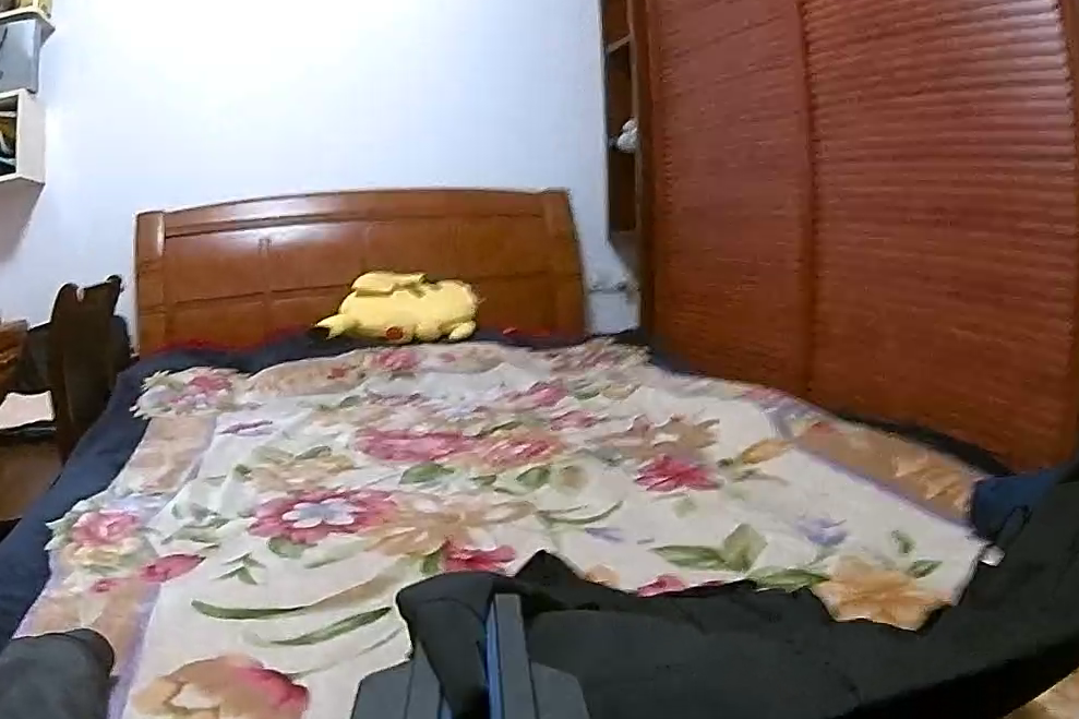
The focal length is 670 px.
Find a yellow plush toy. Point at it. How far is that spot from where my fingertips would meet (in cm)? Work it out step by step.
Where the fingertips would meet: at (474, 616), depth ≈ 13.1 cm
Yellow plush toy: at (392, 303), depth ≈ 188.7 cm
Ahead = object depth - fingertip depth = 188.7 - 13.1 = 175.6 cm
Right of the fingertips ≈ -24.0 cm
Down from the fingertips ≈ -42.6 cm
Total distance = √(ahead² + right² + down²) = √(175.6² + (-24.0)² + (-42.6)²) = 182.3 cm
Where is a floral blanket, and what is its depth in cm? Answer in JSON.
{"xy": [240, 564], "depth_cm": 75.9}
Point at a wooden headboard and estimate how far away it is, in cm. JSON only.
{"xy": [228, 274], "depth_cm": 193.0}
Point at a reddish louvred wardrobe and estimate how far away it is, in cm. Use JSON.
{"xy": [871, 160], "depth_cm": 106.0}
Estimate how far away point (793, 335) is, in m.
1.39
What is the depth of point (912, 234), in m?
1.00
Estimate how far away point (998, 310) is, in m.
0.85
